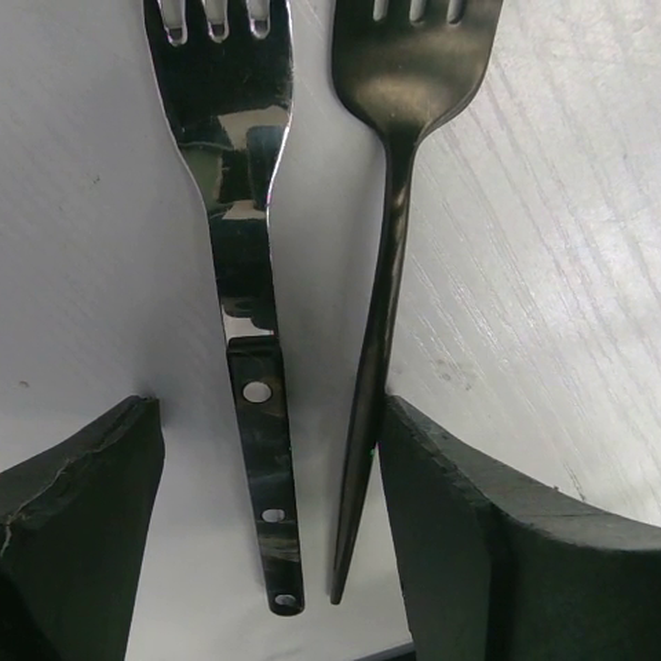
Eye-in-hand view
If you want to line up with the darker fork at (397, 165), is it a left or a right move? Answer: right
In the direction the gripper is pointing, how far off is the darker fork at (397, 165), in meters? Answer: 0.014
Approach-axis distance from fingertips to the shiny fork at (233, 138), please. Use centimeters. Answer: 1.4
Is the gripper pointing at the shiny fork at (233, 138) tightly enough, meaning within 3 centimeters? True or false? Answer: false
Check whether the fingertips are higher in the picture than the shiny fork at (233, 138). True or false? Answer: false
